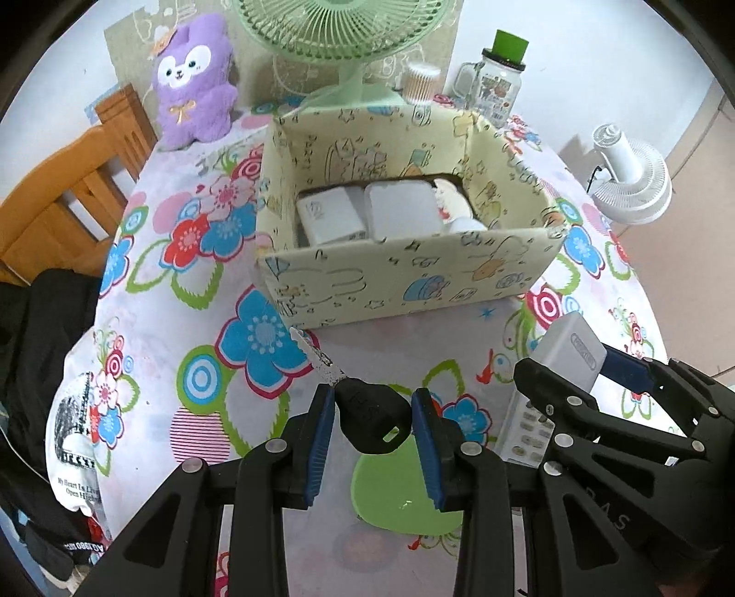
**Question:** Which is closest to the camera between the cotton-swab tub @ (421, 82) and the green disc @ (399, 492)? Tell me briefly.
**Answer:** I'd say the green disc.

**Question:** Camera distance of the cream cartoon-print storage box @ (404, 275)? Tell me briefly.
**Answer:** The depth is 0.157m.

**Question:** Distance of the black-headed key @ (372, 420) from the lens? Tell me briefly.
**Answer:** Estimated at 0.114m.

**Question:** Compute the depth of the spot at pixel (197, 334) in camera coordinates. Tell me briefly.
**Answer:** It's about 0.208m away.

